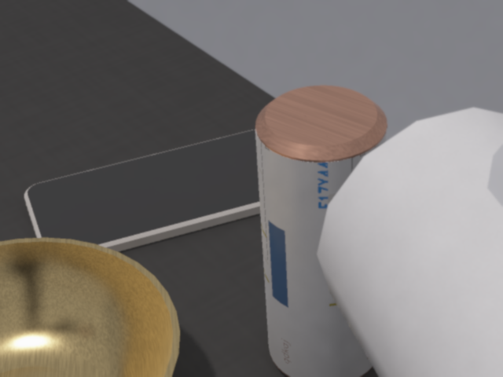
Which of the spot at (289, 359) and the phone located at (151, 195) is the camera farther from?
=> phone located at (151, 195)
What's the depth of the can located at (293, 213) in this frame, in centimetres? Number only.
=> 41.2
At what distance from the camera does the spot at (185, 204) appear, in centimetres? Number only.
=> 57.6
Which is farther from the spot the photo was taken from, the spot at (216, 352) or the spot at (395, 48)?
=> spot at (395, 48)
From the camera's point of view, how much farther is the spot at (71, 184) than the spot at (460, 147), in centimetres? Number only.
=> 30.7
Please report the distance between the lens and the spot at (45, 117). In centimetres, please. Number only.
=> 67.4
What is the direct line distance between the phone located at (151, 195) and the can located at (293, 213), in centimetres? Number only.
=> 18.8
